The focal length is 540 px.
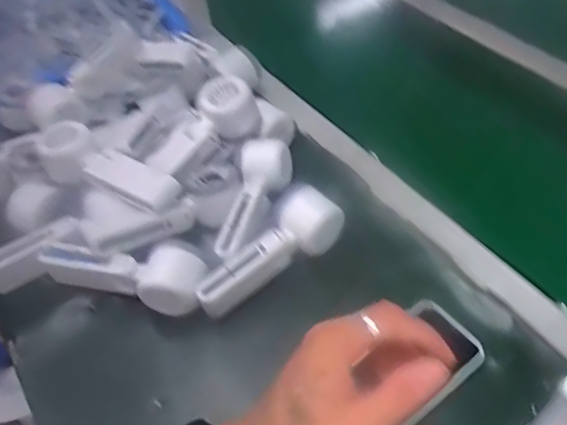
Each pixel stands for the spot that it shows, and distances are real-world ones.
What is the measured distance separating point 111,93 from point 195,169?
14.2 cm

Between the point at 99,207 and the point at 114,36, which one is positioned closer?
the point at 99,207

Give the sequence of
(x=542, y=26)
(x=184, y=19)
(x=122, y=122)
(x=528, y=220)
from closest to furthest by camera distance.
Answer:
(x=122, y=122)
(x=528, y=220)
(x=184, y=19)
(x=542, y=26)

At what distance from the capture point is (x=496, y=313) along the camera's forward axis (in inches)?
19.08

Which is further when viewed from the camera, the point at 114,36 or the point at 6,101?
the point at 6,101

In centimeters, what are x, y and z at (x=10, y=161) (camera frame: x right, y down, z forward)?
(-28.7, -5.4, 58.3)

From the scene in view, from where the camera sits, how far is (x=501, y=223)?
70.6cm

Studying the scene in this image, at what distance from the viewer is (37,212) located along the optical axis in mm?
571

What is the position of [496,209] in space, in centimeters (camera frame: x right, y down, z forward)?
(28.2, -0.4, 69.9)

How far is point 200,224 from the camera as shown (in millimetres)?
549

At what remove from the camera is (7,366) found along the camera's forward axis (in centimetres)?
82.0

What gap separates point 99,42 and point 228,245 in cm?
26.7

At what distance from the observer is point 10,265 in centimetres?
52.8

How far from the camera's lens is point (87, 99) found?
62.0 centimetres

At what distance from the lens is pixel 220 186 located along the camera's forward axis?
21.83 inches

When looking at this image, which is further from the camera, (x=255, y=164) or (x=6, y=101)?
(x=6, y=101)

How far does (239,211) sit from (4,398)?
48.4cm

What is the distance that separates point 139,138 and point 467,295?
0.38 m

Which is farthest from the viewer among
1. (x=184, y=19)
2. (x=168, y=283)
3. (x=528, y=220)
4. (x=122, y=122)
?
(x=184, y=19)

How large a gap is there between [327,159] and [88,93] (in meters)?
0.28

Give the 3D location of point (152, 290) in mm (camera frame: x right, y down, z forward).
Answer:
(-120, 72, 502)

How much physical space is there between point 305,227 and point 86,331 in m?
0.24

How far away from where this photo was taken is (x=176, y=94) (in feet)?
2.07
